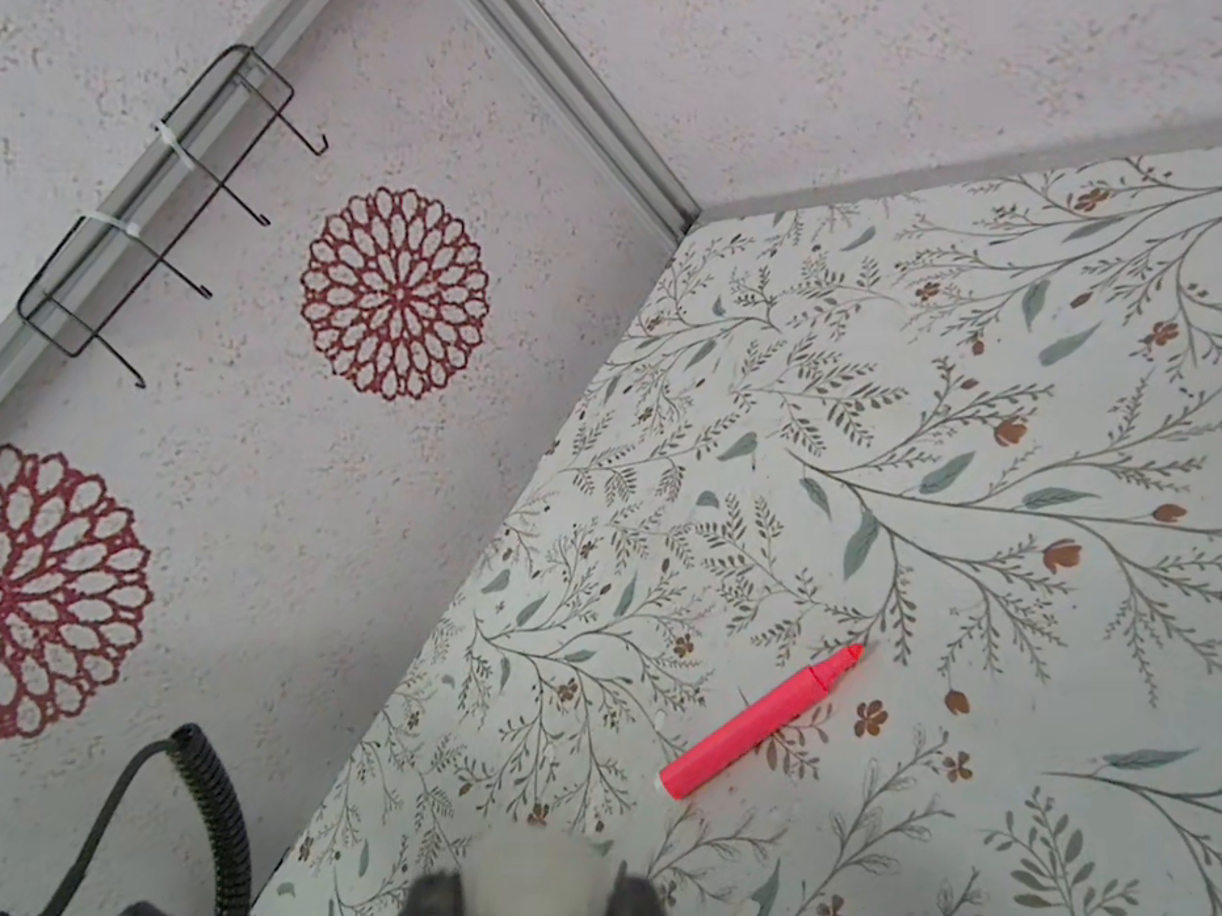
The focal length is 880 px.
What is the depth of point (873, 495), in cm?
47.2
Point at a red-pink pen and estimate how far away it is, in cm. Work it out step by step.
Location: (811, 681)
Endpoints: (665, 788), (863, 648)
Size in the image = sqrt((863 - 665)^2 + (788 - 648)^2) = 242 px
True size ≈ 11.7 cm
Distance = focal length * true size / size in the image = 880 * 11.7 / 242 = 42.5 cm
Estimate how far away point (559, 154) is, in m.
0.828
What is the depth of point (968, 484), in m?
0.432
